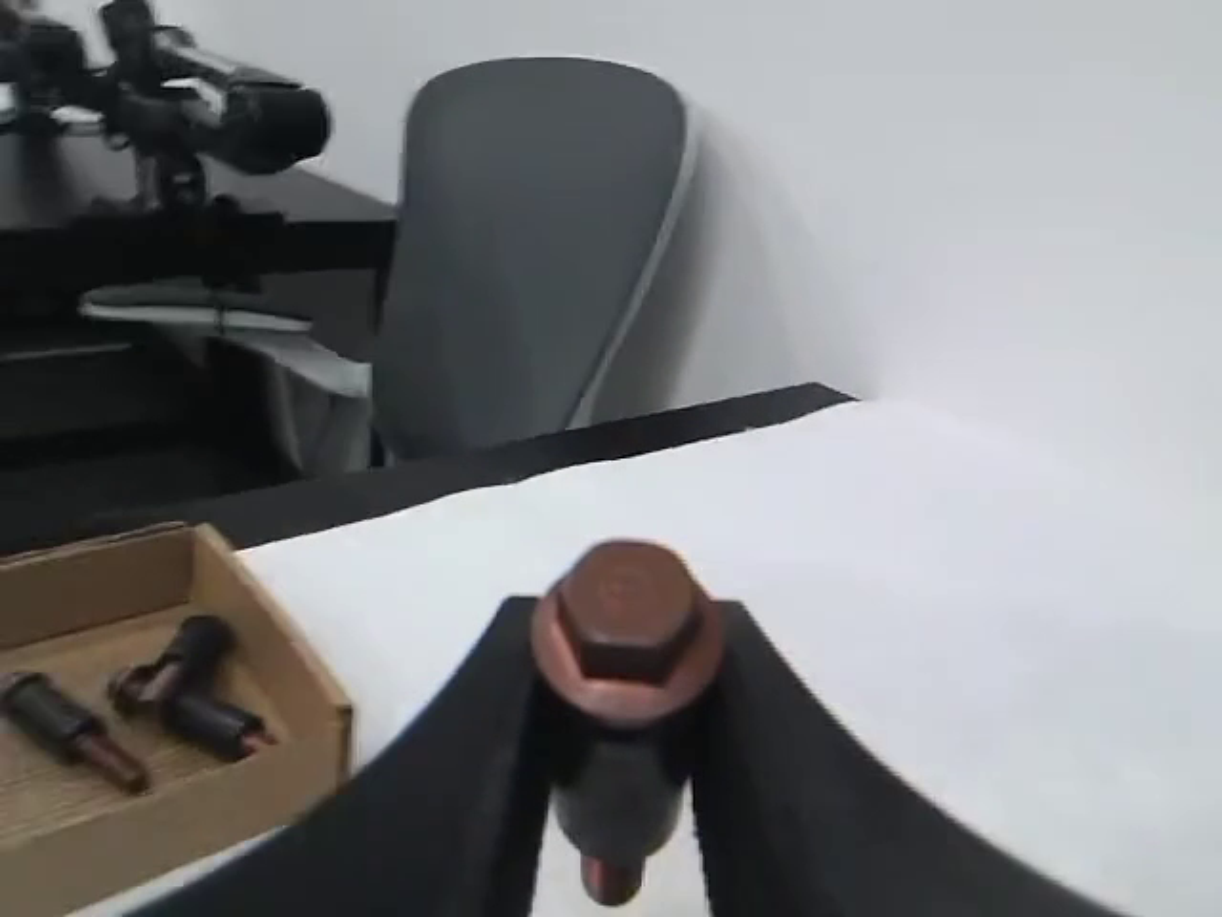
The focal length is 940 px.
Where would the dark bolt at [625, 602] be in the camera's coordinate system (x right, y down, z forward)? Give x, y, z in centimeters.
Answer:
0.1, 1.9, 9.7
